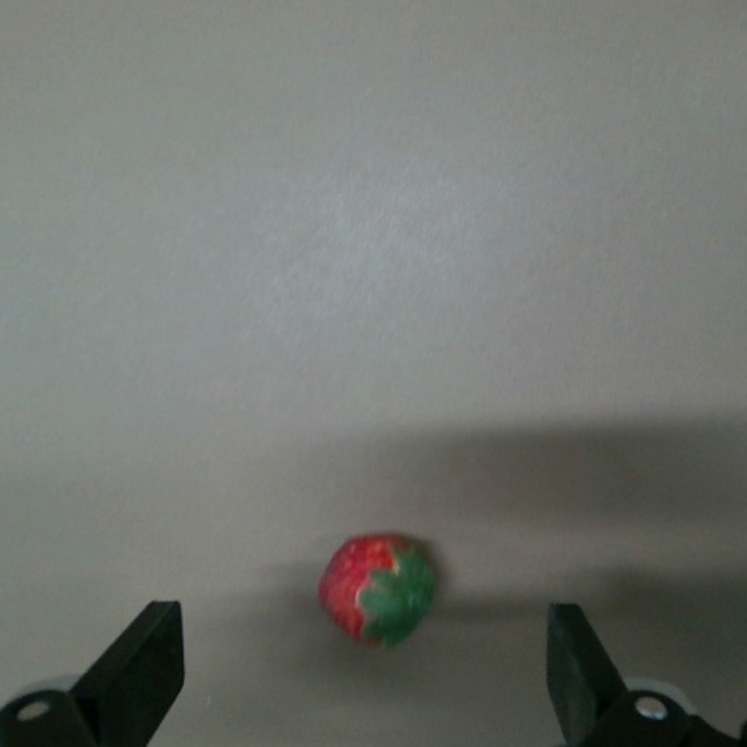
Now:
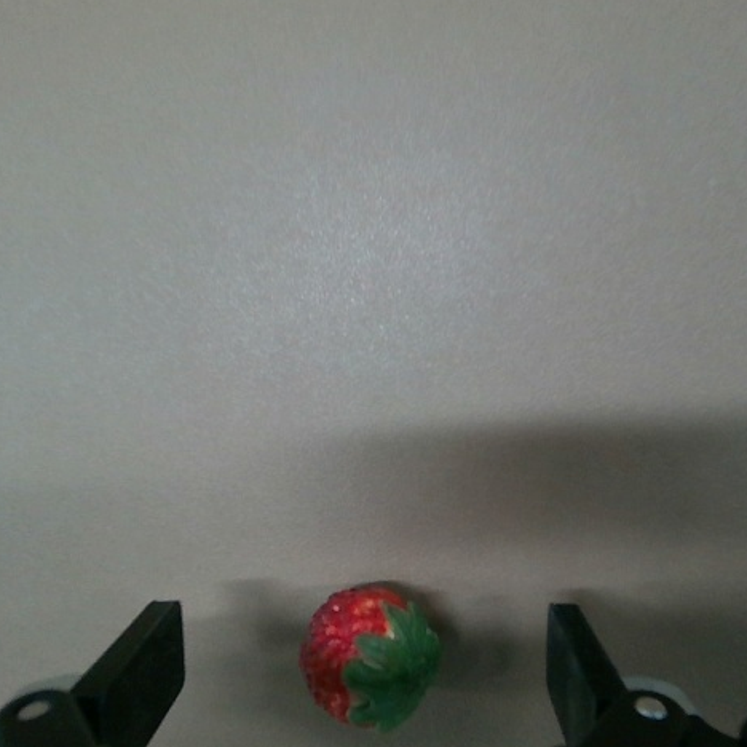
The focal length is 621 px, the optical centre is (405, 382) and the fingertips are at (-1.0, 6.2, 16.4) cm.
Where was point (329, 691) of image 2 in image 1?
[345, 612]
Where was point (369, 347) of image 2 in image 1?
[382, 338]
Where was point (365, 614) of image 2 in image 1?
[376, 555]
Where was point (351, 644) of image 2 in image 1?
[364, 579]
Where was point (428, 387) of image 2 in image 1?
[430, 373]
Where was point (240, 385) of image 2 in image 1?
[272, 369]
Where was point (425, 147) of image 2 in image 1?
[433, 176]
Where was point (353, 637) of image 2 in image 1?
[366, 572]
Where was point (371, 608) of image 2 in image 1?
[381, 551]
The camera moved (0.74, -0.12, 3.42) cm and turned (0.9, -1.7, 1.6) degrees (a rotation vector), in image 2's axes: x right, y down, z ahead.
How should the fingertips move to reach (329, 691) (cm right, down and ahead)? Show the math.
Same point in image 1: (345, 612)
Lens distortion: small
With the camera's turn undone = (345, 612) rotated by (-0.9, 1.7, -1.6) degrees = (370, 624)
Parallax in y = 624 − 691 = -67 px
Pixels from centre = 624 − 382 = 242 px
Depth = (focal length × move down − pixels from centre × move ahead) / parallax = (621 × (-0.12) − 242 × 3.42) / (-67) = (-74.52 − 827.64) / (-67) = -902.16 / (-67) = 13.5 cm
Right of the camera = (x − centre x) × depth / focal length = (329 − 405) × 13.5 / 621 = -1.7 cm
Down from the camera = (y − centre y) × depth / focal length = (691 − 382) × 13.5 / 621 = 6.7 cm
Offset = (right, down, depth) − fingertips = (-1.7, 6.7, 13.5) − (-1.0, 6.2, 16.4) = (-0.7, 0.5, -2.9) cm
Between the fingers? maybe
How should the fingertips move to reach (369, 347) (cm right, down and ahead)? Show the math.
Same point in image 1: (382, 338)
Lens distortion: small
With the camera's turn undone = (382, 338) rotated by (-0.9, 1.7, -1.6) degrees = (399, 348)
Parallax in x = 399 − 369 = 30 px
Pixels from centre = 399 − 405 = -6 px
Depth = (focal length × move right − pixels from centre × move ahead) / parallax = (621 × 0.74 − (-6) × 3.42) / 30 = (459.54 − (-20.52)) / 30 = 480.06 / 30 = 16.0 cm
Right of the camera = (x − centre x) × depth / focal length = (369 − 405) × 16.0 / 621 = -0.9 cm
Down from the camera = (y − centre y) × depth / focal length = (347 − 382) × 16.0 / 621 = -0.9 cm
Offset = (right, down, depth) − fingertips = (-0.9, -0.9, 16.0) − (-1.0, 6.2, 16.4) = (0.1, -7.1, -0.4) cm
Between the fingers? no
